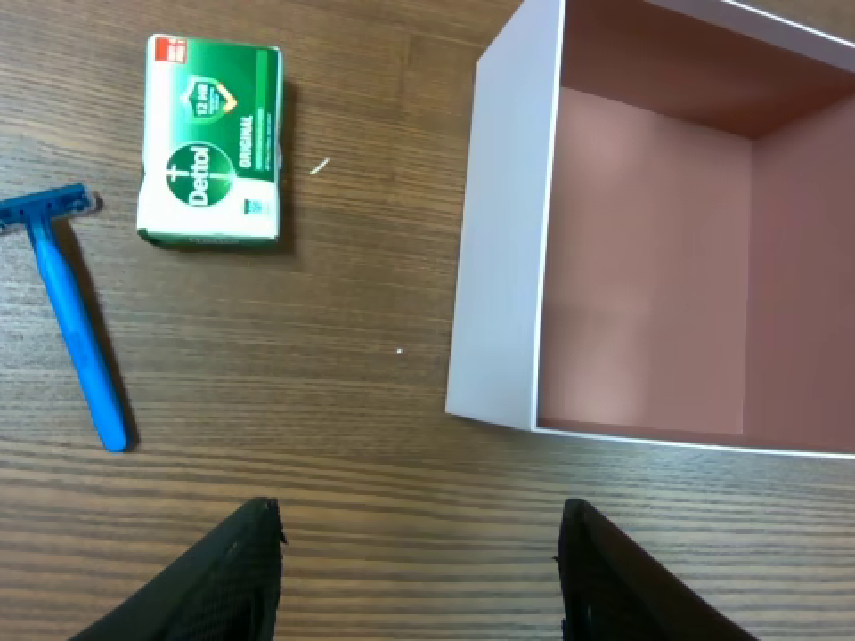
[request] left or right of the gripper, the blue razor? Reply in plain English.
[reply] I'm going with left.
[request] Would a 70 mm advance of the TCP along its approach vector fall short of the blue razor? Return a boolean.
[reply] True
